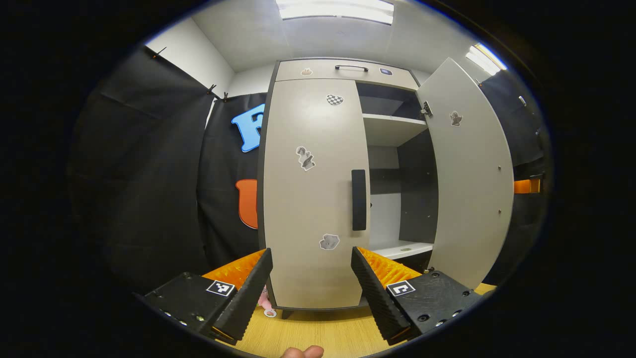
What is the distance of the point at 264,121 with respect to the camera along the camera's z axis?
0.353 m

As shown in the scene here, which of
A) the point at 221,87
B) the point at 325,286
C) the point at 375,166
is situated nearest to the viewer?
the point at 325,286

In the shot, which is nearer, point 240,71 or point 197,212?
point 197,212

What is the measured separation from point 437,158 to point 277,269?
54.7 centimetres

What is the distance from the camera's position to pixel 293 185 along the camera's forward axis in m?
0.341

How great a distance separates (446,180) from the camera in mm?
322

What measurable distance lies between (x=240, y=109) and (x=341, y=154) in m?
0.850

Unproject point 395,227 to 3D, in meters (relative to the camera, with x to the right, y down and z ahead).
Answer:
(0.348, 0.232, 0.612)

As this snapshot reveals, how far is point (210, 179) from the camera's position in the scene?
2.347 ft

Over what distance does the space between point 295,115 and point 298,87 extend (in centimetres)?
11.2

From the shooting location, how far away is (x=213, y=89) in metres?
0.736

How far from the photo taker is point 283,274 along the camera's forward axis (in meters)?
0.323

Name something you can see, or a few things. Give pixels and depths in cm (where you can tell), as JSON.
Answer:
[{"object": "cabinet", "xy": [348, 69], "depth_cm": 38.6}, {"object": "wooden floor", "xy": [318, 330]}]

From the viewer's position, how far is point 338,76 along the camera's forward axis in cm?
38.2

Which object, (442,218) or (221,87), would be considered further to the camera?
(221,87)

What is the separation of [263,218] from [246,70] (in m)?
2.012

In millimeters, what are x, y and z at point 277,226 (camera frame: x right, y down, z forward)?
(-88, 114, 332)

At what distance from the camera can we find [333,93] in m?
0.371
